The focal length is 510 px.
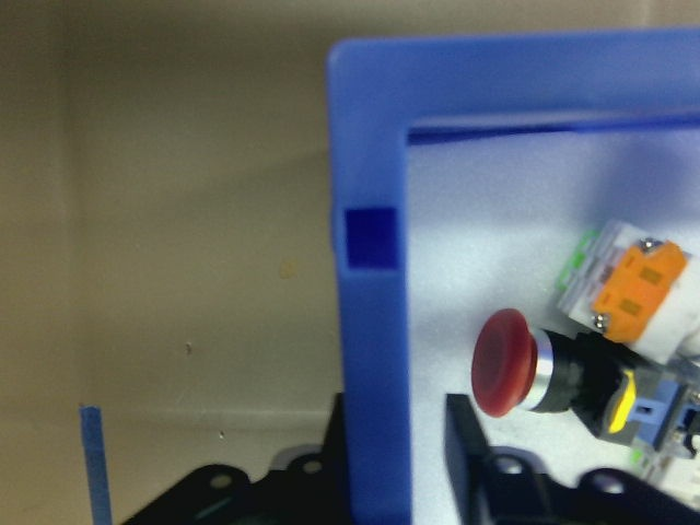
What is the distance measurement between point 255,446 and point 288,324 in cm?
6.3

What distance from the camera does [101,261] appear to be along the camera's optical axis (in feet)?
0.721

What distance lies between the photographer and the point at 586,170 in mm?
192

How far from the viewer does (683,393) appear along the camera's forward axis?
0.147 m

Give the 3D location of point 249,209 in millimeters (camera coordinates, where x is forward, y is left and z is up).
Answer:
(215, 44, 23)

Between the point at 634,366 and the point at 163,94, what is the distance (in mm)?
196

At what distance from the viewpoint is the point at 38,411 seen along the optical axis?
234 millimetres

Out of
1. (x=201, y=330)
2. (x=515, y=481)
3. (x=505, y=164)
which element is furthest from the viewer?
(x=201, y=330)

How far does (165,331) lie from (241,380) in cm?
4.0

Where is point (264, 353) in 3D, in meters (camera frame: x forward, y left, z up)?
(0.228, 0.041, -0.041)

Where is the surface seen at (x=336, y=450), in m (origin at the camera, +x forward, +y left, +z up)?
(0.116, 0.004, -0.043)

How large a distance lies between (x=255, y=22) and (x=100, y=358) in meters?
0.160

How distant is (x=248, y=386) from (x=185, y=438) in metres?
0.040

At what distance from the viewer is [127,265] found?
22.0 cm

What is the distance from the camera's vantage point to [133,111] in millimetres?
207

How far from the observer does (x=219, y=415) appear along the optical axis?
0.769ft

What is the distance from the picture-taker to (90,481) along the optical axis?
24.2 cm

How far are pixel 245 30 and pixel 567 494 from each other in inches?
7.51

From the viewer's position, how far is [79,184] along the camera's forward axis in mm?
213

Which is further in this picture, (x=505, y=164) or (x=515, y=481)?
(x=505, y=164)

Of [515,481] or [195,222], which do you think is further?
[195,222]

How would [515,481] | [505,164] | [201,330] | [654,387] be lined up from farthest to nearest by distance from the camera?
[201,330]
[505,164]
[654,387]
[515,481]
